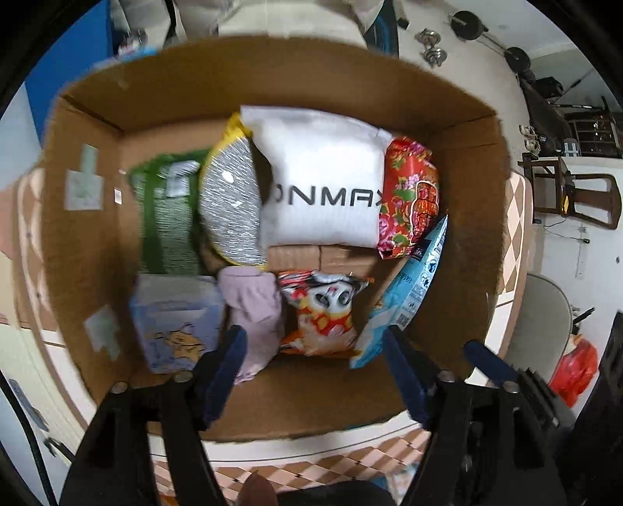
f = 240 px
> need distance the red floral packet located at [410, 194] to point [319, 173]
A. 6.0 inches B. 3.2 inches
B
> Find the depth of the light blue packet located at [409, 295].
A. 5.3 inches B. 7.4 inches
B
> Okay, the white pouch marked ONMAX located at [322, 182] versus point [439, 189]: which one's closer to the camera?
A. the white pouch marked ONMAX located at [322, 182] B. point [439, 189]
A
